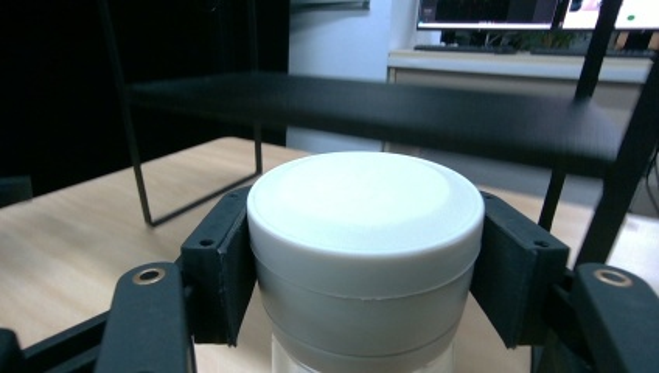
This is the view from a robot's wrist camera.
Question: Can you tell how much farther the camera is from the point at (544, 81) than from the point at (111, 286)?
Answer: 91.2 cm

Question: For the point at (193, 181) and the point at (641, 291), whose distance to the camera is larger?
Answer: the point at (193, 181)

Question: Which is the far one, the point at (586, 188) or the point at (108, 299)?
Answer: the point at (586, 188)

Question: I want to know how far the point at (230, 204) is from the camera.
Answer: 8.8 cm

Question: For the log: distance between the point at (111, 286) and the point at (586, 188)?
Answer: 133.0 cm

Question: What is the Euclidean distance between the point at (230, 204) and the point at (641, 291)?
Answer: 8.5 cm

